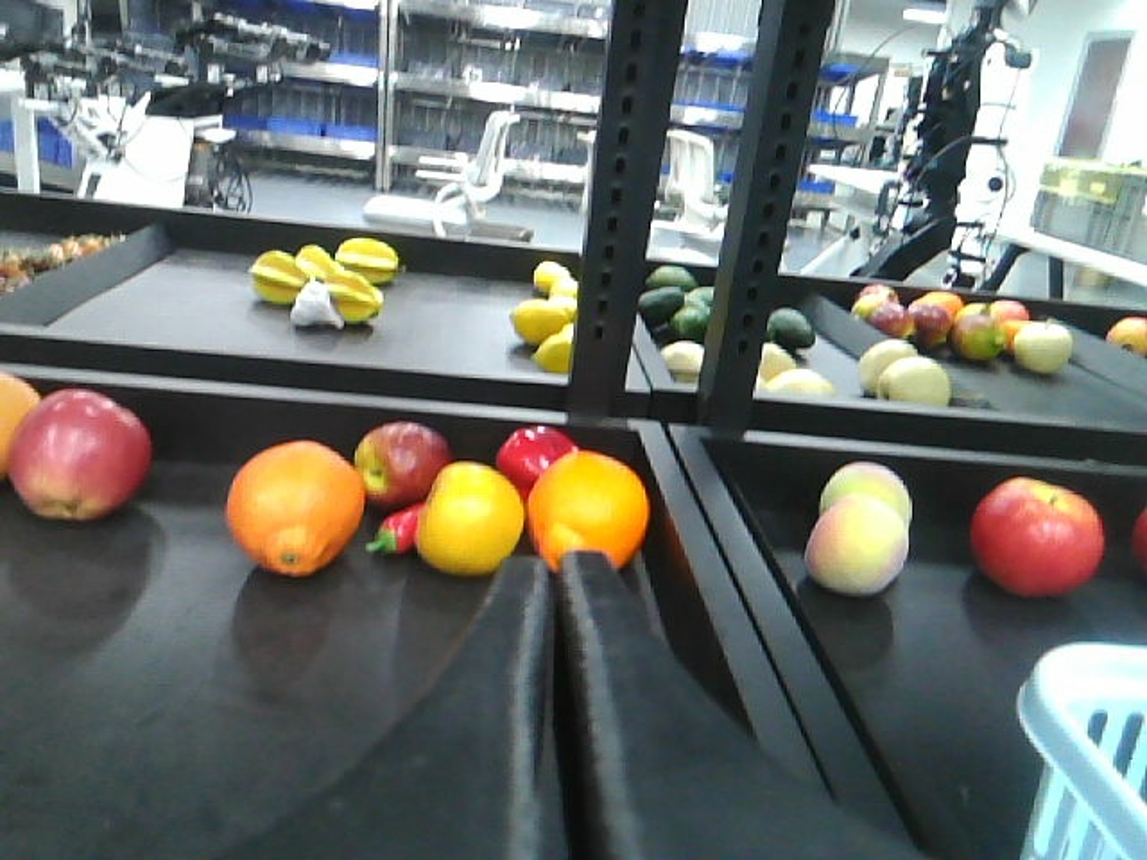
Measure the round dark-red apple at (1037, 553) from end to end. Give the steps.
True size ≈ 9.5 cm
Opposite edges: (1037, 479), (1037, 595)
Size in the image = 595 − 479 = 116 px
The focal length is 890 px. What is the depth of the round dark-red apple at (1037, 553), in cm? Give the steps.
Distance from the camera = focal length × true size / size in the image = 890 × 9.5 / 116 = 72.9 cm
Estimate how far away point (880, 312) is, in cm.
139.8
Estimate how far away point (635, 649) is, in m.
0.093
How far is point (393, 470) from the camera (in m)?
0.709
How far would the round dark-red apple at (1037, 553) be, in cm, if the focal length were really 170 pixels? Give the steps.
Distance from the camera = focal length × true size / size in the image = 170 × 9.5 / 116 = 13.9 cm
